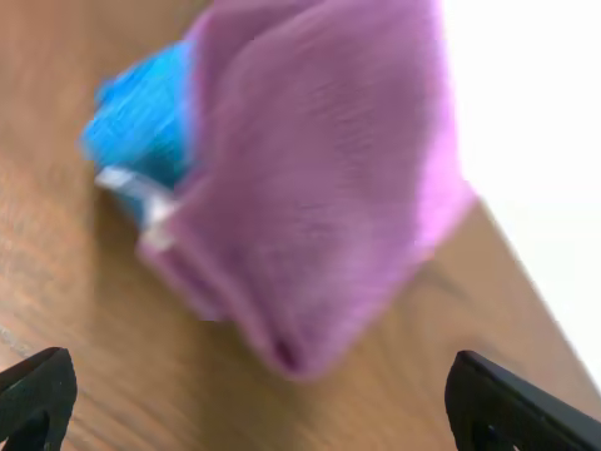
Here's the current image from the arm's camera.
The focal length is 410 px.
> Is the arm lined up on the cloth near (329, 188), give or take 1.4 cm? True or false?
false
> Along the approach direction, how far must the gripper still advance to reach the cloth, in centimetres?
8.2 cm
